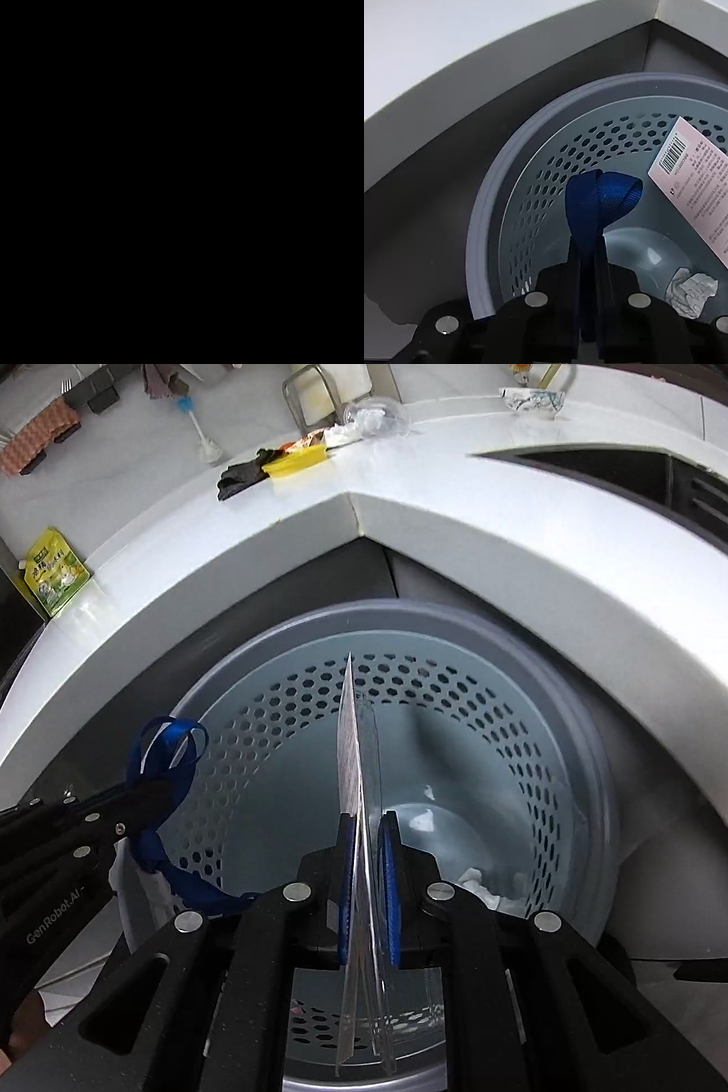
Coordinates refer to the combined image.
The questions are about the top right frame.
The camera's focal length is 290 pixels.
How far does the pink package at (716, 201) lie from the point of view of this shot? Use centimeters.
15.5 cm
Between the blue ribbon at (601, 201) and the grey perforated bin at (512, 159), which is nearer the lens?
The blue ribbon
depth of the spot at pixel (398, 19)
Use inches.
6.7 in
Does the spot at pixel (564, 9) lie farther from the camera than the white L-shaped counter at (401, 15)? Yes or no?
No
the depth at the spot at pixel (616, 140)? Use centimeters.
24.7 cm
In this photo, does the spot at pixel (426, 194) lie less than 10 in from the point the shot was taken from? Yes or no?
Yes
